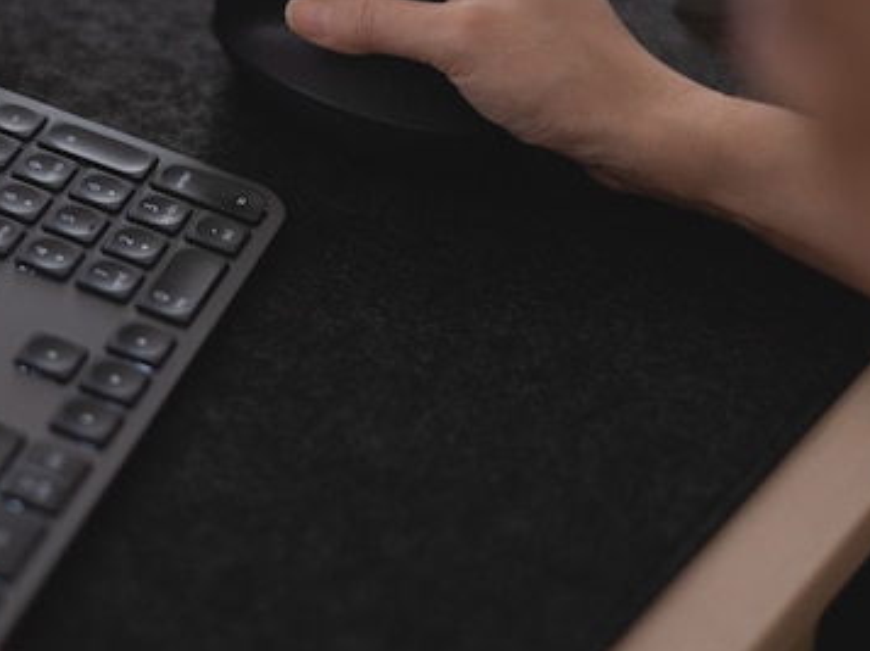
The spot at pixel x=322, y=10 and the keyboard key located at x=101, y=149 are 0.093 m apart.
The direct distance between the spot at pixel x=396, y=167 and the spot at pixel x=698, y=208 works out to 0.105 m.
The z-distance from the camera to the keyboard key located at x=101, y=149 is 0.869 m.
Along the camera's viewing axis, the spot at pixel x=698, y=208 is 0.889 m out.
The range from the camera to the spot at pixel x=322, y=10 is 0.892 m.
